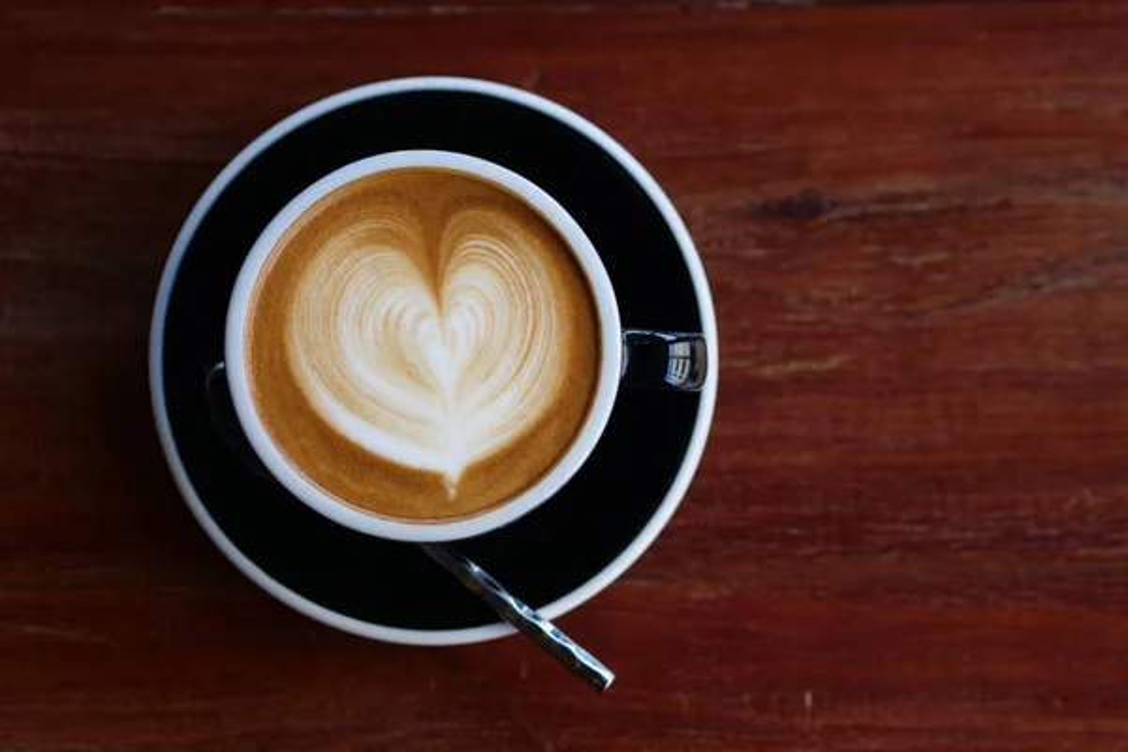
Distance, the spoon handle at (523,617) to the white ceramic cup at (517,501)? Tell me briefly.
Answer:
Roughly 1.4 inches in a straight line.
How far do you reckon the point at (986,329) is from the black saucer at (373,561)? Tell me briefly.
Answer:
About 7.4 inches apart.
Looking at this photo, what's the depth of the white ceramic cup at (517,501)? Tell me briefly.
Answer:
Looks like 19.5 inches.
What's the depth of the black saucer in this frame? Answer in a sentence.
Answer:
Its depth is about 21.0 inches.
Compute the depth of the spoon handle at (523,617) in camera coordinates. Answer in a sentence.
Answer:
It's roughly 20.2 inches from the lens.
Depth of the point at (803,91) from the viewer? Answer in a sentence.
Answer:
The point at (803,91) sits about 22.4 inches away.
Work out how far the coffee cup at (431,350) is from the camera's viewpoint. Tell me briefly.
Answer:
Somewhere near 19.6 inches.
